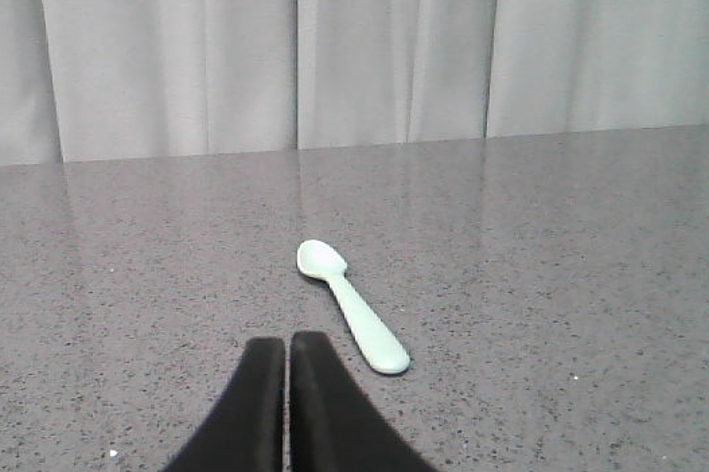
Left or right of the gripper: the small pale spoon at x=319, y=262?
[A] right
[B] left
A
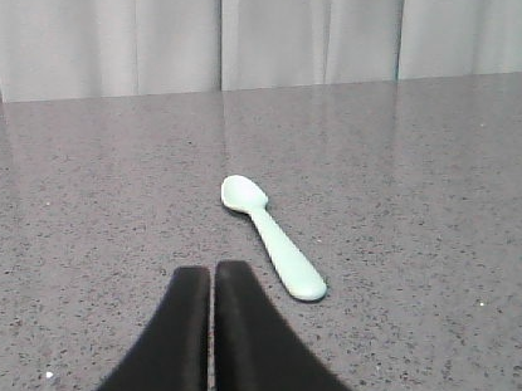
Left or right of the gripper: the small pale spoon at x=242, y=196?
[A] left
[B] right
B
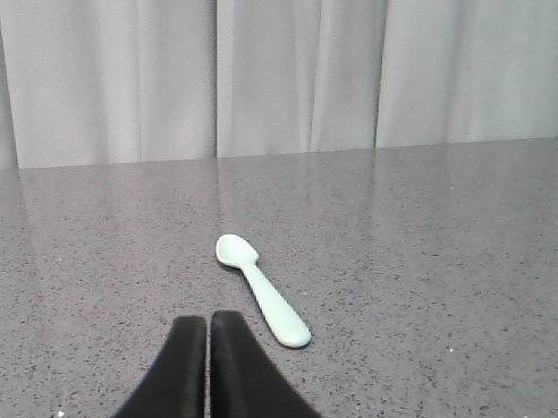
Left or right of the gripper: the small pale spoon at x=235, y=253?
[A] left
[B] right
B
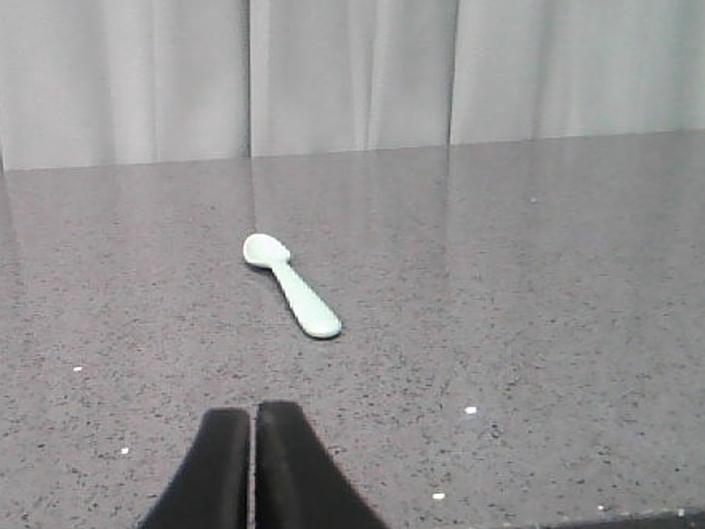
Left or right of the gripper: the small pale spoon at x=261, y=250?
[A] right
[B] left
A
